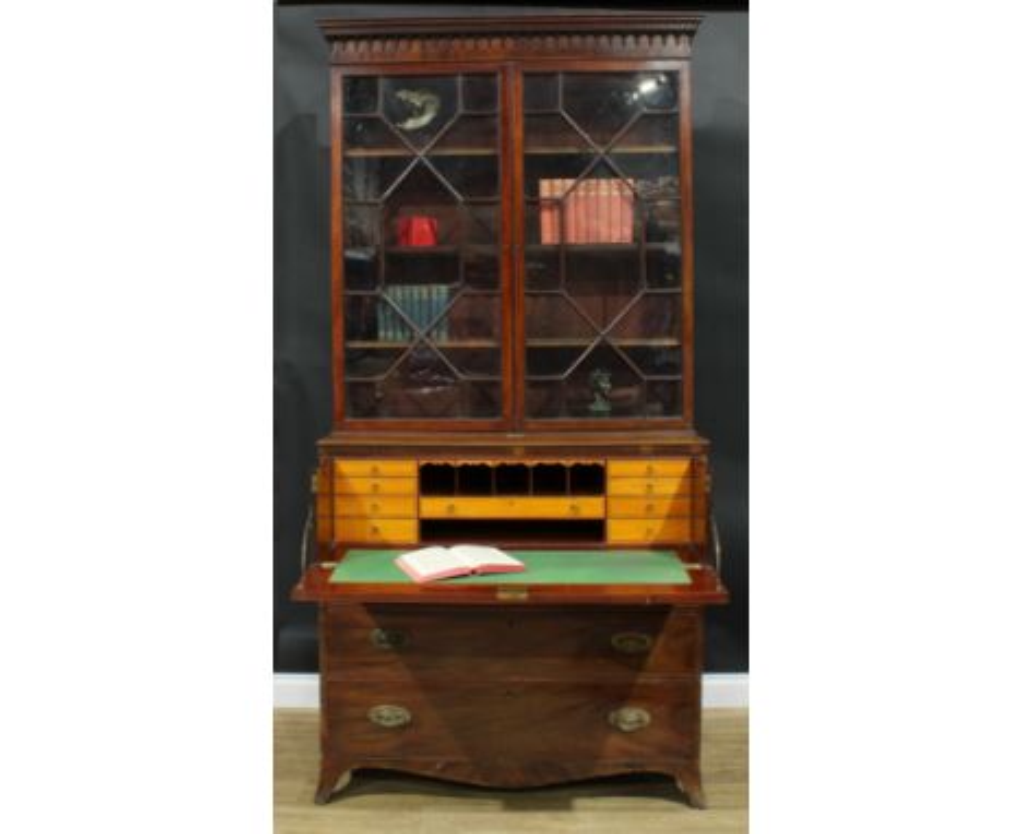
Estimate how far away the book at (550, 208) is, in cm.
307.6
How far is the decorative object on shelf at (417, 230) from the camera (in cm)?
310.4
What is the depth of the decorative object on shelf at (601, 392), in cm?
310.7
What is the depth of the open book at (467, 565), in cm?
273.3
